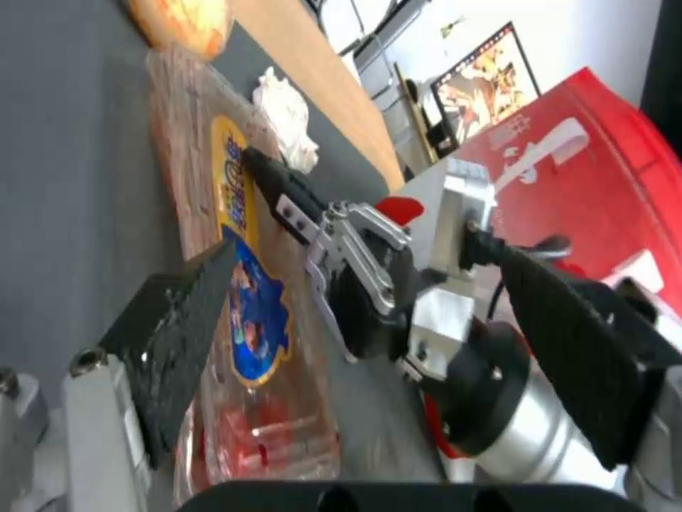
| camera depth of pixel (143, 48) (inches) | 9 |
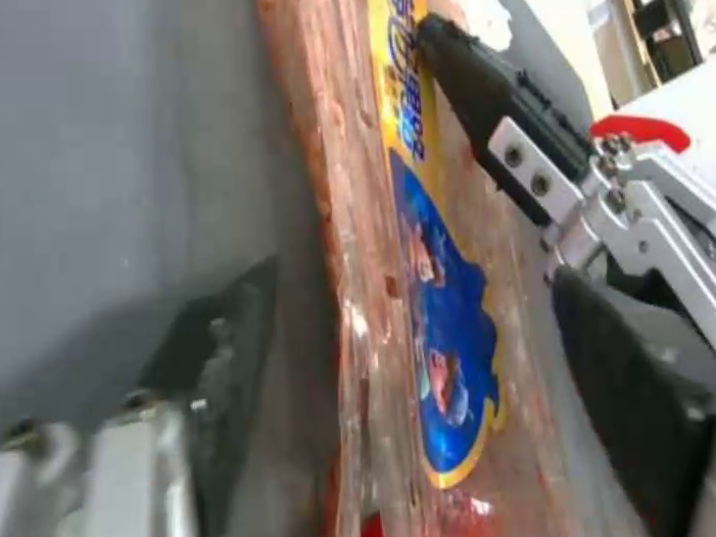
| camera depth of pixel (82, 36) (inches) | 4 |
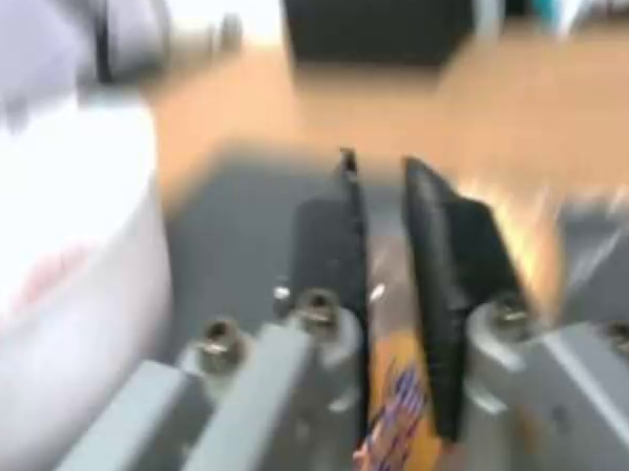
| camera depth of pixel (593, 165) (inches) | 15 |
